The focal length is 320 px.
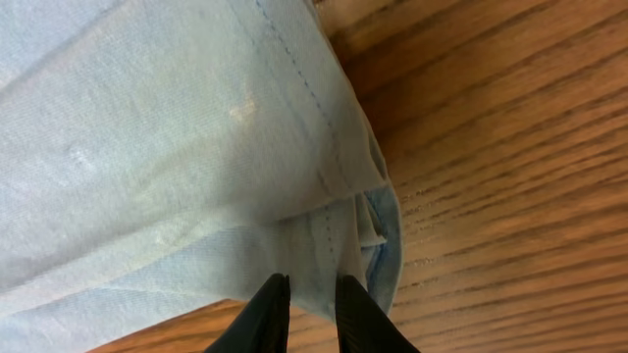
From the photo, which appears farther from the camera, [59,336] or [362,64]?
[59,336]

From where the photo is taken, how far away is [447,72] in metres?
0.090

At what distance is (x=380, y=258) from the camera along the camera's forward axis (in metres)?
0.112

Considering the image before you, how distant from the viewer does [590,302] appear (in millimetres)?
113

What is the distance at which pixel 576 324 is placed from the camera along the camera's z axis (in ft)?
0.385

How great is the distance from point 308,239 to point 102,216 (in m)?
0.077

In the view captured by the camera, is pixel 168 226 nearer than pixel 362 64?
No

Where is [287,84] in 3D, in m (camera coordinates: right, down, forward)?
(-0.007, -0.026, 0.092)

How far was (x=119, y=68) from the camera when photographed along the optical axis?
0.095 metres

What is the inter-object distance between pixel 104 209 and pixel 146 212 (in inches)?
0.65

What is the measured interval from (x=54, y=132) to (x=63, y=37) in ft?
0.102

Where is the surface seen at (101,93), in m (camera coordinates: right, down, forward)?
(-0.065, -0.025, 0.099)

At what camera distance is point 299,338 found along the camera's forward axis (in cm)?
13.3

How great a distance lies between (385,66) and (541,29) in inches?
1.63

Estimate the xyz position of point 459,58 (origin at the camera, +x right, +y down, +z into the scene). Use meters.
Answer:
(0.042, -0.033, 0.089)

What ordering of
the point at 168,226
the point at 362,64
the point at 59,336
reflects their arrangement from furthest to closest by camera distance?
1. the point at 59,336
2. the point at 168,226
3. the point at 362,64

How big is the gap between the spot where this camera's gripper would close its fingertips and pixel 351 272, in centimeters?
2.2

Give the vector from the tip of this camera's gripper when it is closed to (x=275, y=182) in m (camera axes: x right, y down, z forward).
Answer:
(-0.011, -0.032, 0.007)

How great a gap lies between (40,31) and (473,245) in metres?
0.154

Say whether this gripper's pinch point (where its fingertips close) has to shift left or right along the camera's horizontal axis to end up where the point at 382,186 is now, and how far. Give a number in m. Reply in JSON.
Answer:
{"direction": "right", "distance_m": 0.023}

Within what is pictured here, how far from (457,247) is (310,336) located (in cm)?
7.0

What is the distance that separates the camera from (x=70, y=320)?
0.141m

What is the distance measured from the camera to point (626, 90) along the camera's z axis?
88 millimetres

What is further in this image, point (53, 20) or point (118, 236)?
point (118, 236)

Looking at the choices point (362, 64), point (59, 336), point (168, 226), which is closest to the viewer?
point (362, 64)

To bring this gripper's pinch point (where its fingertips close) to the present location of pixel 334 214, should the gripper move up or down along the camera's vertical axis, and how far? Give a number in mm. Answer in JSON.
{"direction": "up", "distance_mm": 22}

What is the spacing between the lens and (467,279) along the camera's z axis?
0.377 feet
